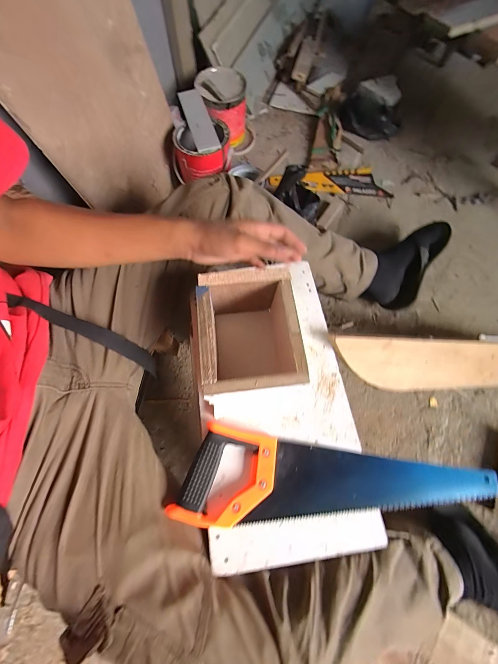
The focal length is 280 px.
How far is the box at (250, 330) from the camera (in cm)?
39.3
